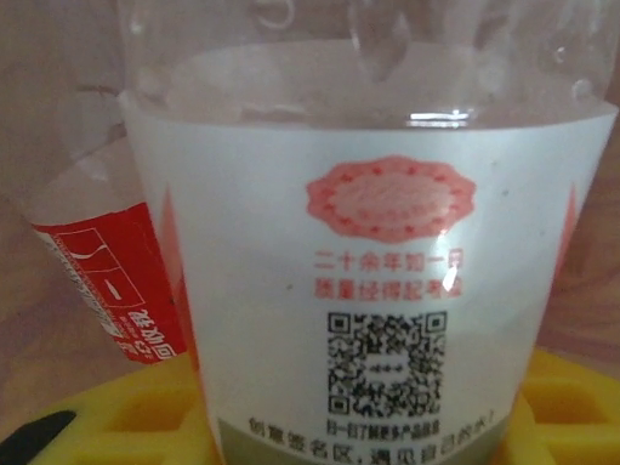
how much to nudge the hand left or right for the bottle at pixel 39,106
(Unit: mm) Left by 75 mm
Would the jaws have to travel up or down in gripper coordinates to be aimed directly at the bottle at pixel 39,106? Up
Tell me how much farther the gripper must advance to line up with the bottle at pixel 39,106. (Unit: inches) Approximately 1.5 in
